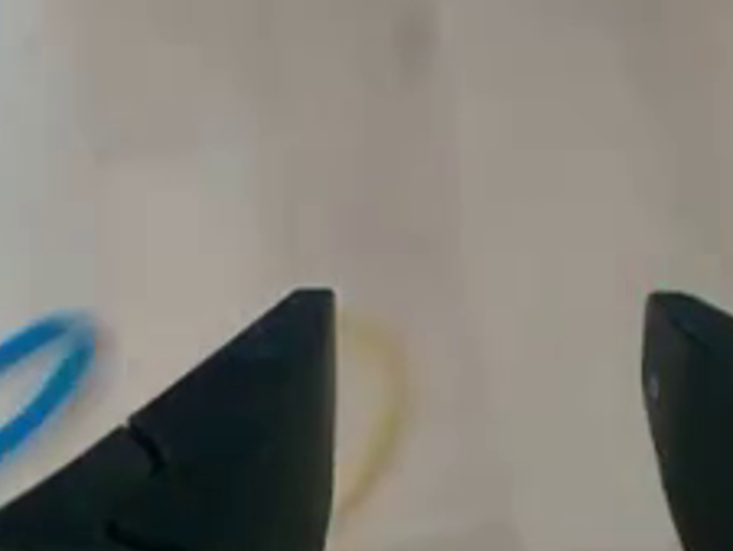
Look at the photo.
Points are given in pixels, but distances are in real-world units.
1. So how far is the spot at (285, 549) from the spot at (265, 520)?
Around 0.8 cm, point to point.
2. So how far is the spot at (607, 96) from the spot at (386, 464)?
Around 9.9 cm, point to point.
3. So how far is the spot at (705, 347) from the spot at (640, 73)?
Around 16.7 cm, point to point.
